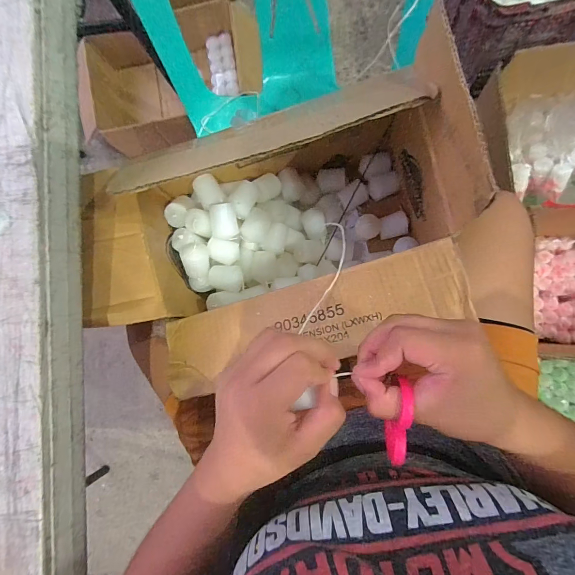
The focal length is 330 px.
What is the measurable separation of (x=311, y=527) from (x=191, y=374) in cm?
21.6

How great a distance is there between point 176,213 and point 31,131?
197mm

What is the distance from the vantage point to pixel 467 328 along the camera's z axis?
19.8 centimetres

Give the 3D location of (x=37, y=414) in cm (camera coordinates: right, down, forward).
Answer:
(-21.0, 10.8, 27.5)

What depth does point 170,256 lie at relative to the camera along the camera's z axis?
0.468 meters

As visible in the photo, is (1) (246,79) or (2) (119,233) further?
(1) (246,79)

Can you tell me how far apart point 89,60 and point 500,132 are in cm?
109.1

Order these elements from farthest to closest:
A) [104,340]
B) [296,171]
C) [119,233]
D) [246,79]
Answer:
1. [104,340]
2. [246,79]
3. [296,171]
4. [119,233]

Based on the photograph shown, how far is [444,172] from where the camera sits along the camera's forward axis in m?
0.349

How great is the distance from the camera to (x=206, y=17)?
1015 mm

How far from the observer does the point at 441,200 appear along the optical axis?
37.4 centimetres

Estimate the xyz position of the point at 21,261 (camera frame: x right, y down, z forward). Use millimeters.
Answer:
(-228, -20, 289)

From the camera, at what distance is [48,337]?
11.33 inches

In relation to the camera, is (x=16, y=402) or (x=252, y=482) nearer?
(x=252, y=482)

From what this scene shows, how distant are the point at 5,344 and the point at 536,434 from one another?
16.47 inches

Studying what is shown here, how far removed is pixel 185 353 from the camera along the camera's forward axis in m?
0.390

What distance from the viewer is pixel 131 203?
1.364 feet

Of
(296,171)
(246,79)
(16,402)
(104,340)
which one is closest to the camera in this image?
(16,402)

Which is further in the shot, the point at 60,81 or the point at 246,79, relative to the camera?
the point at 246,79

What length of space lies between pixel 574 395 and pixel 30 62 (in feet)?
3.532

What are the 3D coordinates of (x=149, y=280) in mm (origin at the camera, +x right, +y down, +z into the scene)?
(-166, -7, 405)

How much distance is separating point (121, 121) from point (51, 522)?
3.681 feet

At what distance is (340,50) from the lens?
106.0 cm
